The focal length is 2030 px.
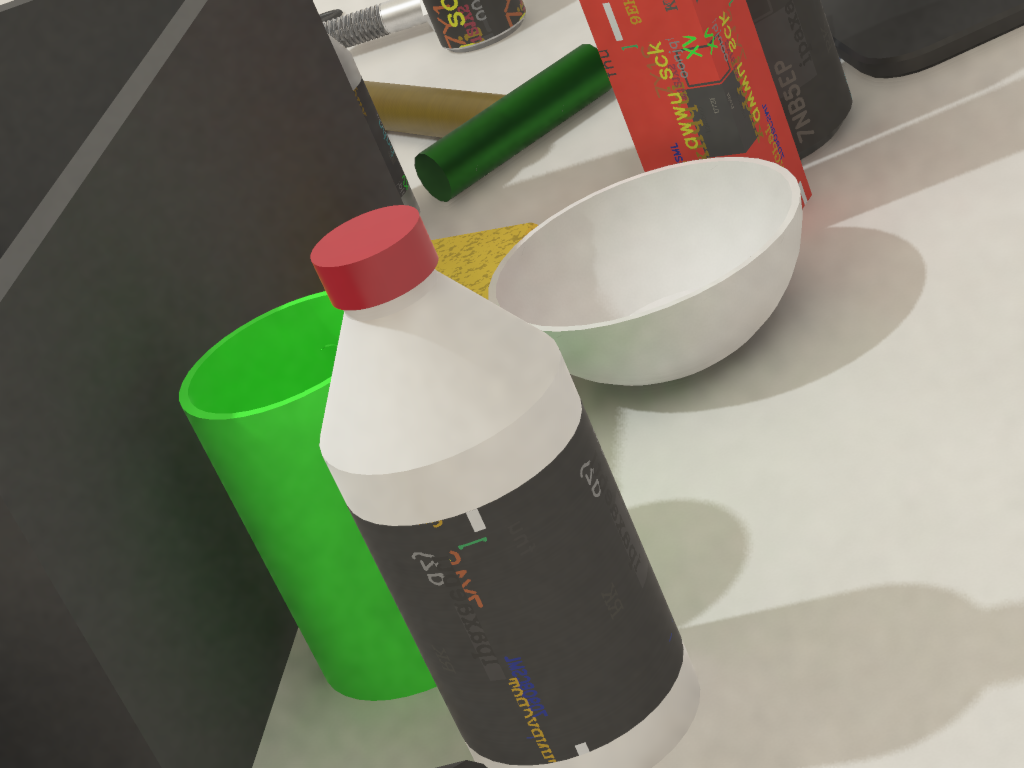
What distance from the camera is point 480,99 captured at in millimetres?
1004

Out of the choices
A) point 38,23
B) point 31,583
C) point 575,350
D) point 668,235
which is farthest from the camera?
point 38,23

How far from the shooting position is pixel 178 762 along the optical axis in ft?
1.935

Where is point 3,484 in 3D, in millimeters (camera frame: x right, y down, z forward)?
(-135, 27, 539)

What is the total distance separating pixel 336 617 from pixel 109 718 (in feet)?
0.268

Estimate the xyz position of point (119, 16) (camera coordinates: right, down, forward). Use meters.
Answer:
(-0.170, -0.159, 0.882)

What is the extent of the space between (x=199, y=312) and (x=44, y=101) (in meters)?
0.265

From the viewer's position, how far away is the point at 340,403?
0.525m

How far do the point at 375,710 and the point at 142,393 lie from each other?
0.122 m

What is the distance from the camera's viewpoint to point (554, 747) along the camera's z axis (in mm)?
552

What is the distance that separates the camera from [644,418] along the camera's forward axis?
72.8cm

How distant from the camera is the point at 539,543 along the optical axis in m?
0.525

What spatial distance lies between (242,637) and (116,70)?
0.340 metres

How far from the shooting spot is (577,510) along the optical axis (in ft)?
1.740

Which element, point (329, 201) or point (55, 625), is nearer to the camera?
point (55, 625)

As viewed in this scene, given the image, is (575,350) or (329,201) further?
(329,201)

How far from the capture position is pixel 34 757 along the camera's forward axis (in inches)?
22.96
